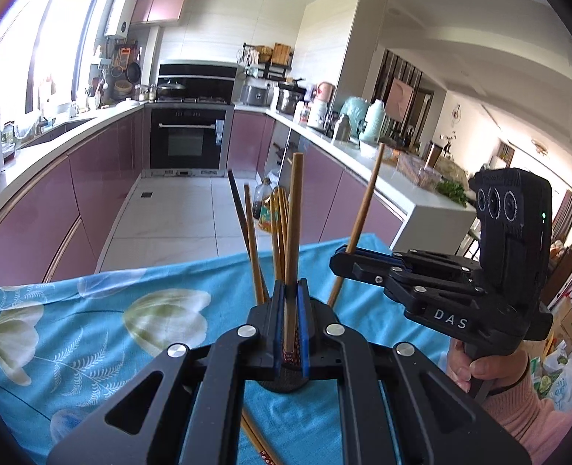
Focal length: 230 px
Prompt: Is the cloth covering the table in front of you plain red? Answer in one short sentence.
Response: No, it is blue with a pale flower pattern.

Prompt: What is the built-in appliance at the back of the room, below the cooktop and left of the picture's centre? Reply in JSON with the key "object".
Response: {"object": "oven"}

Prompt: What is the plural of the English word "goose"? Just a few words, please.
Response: It's "geese".

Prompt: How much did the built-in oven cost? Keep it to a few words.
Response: Can't tell from the photo.

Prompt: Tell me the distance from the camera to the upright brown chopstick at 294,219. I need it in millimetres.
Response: I'd say 117 mm.

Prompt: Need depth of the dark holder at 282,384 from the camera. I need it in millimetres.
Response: Roughly 217 mm.

